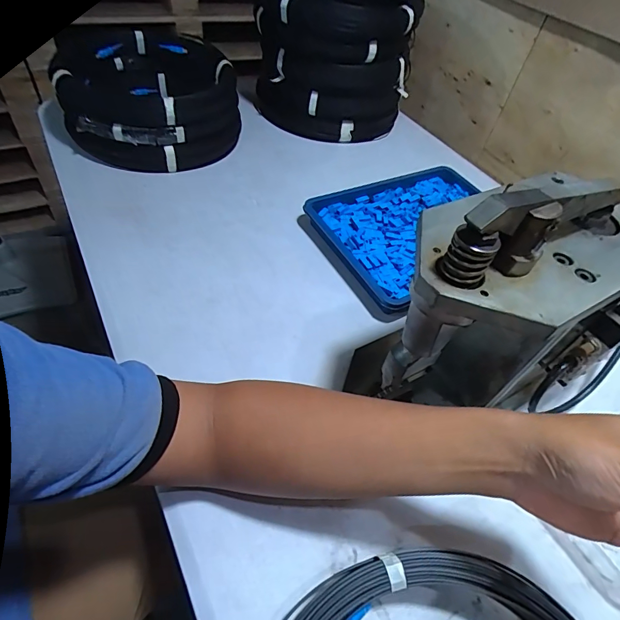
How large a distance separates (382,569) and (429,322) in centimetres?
19.5

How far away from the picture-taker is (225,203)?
0.66m

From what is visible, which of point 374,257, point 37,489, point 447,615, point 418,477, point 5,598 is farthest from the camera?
point 374,257

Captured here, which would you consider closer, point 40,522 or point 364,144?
point 40,522

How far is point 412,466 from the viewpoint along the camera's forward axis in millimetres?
282

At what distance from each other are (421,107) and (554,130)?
0.36m

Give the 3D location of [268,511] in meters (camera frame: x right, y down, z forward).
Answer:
(-0.038, 0.186, 0.367)

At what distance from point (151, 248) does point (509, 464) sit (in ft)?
1.60

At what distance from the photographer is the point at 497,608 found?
34.2cm

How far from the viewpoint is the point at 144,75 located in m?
0.76

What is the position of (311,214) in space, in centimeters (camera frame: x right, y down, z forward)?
(0.3, -15.0, 62.2)

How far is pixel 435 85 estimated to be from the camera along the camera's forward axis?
969 mm

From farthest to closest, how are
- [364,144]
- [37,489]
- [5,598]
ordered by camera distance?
[364,144] → [5,598] → [37,489]

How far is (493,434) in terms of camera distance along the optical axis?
261 mm

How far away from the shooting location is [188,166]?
0.68 meters

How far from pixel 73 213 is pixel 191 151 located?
20.9 centimetres

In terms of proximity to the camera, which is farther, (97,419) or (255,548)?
(255,548)

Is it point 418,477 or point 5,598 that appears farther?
point 5,598

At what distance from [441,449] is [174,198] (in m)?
0.54

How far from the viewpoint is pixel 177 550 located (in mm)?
338

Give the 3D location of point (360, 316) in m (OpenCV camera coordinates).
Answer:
(0.067, 0.009, 0.533)

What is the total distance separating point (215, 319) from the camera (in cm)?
49.5

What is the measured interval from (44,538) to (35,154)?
1305mm
